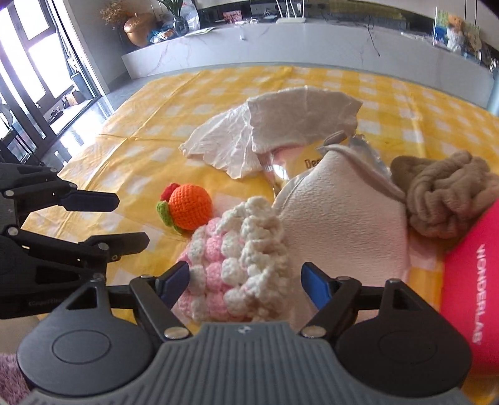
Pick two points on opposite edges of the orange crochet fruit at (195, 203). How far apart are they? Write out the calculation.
Actual size: about 3.7 cm
Edges: (170, 214), (210, 198)
Size in pixels = sqrt((210 - 170)^2 + (214 - 198)^2) = 43 px
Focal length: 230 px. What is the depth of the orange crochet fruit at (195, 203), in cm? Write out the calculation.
Distance from the camera = focal length * actual size / size in pixels = 230 * 3.7 / 43 = 19.8 cm
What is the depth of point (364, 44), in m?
1.023
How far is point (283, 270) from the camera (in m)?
0.142
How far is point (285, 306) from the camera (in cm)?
13.8
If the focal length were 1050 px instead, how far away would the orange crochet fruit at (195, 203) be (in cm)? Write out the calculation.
Distance from the camera = focal length * actual size / size in pixels = 1050 * 3.7 / 43 = 90.3 cm
